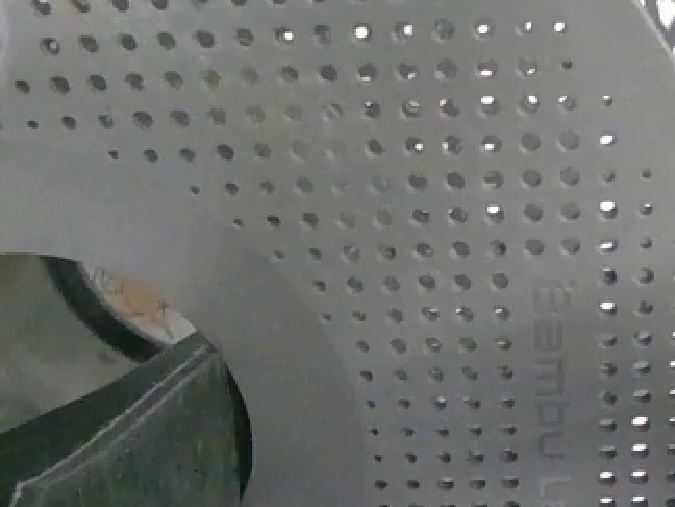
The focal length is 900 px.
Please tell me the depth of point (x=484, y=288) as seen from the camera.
Depth: 11.7 centimeters.
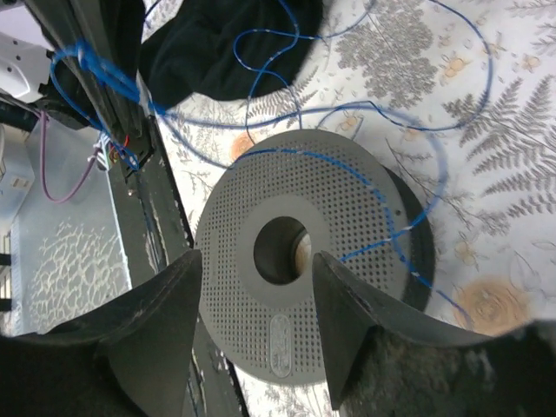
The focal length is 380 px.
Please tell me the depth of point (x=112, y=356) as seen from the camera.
Depth: 5.9 centimeters.
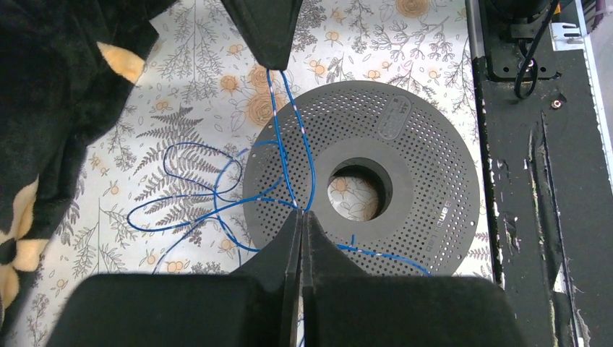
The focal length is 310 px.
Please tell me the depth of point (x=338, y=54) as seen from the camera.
Depth: 36.4 centimeters.
